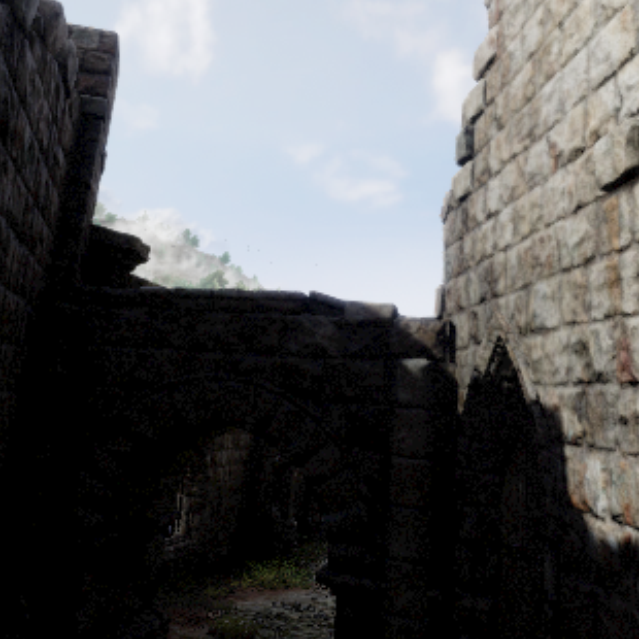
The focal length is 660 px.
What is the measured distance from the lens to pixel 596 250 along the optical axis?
14.8ft

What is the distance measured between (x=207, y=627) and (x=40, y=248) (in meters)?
8.01

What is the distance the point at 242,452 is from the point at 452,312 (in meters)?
12.9

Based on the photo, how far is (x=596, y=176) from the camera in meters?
4.39

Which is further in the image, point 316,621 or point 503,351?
point 316,621

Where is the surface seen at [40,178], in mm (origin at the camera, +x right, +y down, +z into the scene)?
(-2893, -1495, 6661)

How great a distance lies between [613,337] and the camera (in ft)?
14.0

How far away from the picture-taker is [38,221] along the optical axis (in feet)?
22.8

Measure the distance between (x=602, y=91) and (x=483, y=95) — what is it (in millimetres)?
2543

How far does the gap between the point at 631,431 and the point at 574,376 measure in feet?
2.50

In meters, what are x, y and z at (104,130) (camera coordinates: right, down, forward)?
(-3.12, -2.77, 9.26)

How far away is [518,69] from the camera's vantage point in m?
6.05

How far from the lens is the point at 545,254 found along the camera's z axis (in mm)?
5290

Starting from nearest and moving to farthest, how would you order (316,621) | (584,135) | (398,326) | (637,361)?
(637,361) < (584,135) < (398,326) < (316,621)

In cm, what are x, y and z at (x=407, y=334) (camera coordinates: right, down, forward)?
(98, 13, 743)

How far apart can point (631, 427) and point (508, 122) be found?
336 cm

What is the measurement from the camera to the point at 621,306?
13.7ft

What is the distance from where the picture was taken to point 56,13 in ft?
19.1

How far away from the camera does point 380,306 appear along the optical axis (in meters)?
7.59

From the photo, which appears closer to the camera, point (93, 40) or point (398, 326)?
point (398, 326)

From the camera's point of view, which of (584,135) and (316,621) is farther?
(316,621)

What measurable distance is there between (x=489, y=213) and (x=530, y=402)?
2.17m

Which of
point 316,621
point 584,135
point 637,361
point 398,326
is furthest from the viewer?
point 316,621
